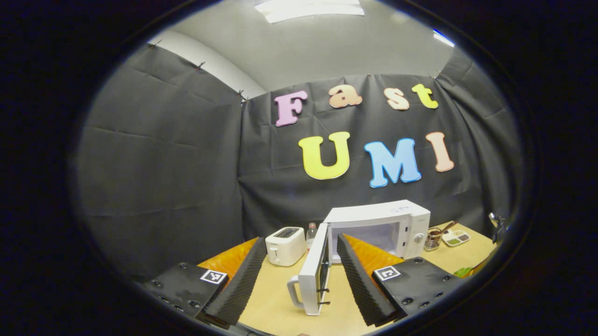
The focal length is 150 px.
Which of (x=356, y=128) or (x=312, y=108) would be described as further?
(x=312, y=108)

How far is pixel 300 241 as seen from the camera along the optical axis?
2.263ft

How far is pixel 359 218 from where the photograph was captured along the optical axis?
1.756 feet

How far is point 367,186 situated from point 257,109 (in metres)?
1.187

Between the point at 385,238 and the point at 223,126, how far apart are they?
135.7cm

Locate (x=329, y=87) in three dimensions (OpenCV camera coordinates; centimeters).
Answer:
(26.5, -80.9, 108.7)

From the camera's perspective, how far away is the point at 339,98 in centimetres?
103.0

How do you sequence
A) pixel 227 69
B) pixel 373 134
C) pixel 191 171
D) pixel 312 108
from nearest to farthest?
1. pixel 191 171
2. pixel 373 134
3. pixel 312 108
4. pixel 227 69

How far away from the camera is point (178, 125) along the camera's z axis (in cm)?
66.7

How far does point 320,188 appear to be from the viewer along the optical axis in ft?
3.058

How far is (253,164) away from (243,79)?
7.029ft

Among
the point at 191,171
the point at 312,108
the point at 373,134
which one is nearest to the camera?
the point at 191,171

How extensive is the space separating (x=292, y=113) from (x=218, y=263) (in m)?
1.223

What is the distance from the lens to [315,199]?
927mm

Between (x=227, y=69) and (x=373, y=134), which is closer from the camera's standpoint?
(x=373, y=134)

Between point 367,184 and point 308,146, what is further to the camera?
point 308,146

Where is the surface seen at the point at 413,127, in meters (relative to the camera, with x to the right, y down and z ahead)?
(0.819, -0.349, 0.792)

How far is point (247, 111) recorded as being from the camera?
49.88 inches

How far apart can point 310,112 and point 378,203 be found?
0.885 meters

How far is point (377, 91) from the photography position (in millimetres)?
931

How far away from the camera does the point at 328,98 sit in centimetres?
106.3

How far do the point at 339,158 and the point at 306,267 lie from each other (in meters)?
0.779

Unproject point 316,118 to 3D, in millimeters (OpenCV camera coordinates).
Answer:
(136, -442, 1054)
